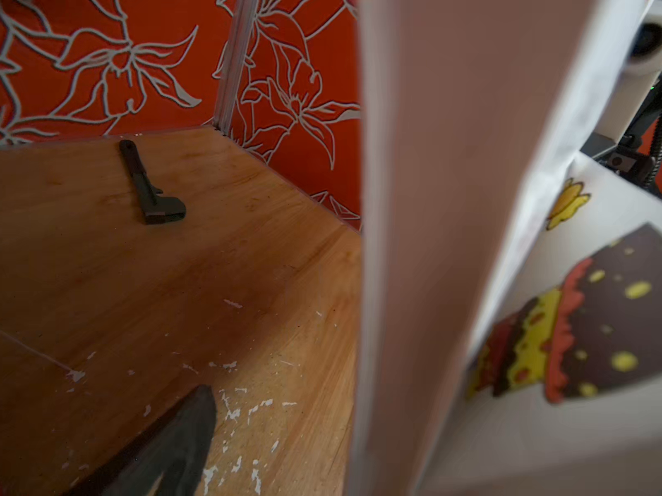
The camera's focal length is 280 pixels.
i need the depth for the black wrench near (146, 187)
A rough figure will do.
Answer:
~504 millimeters
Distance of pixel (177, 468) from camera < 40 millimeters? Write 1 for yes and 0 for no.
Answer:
0
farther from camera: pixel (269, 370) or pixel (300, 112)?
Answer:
pixel (300, 112)
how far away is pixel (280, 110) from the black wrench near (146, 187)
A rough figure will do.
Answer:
~418 millimeters
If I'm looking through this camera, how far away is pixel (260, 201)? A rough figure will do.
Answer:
~641 millimeters
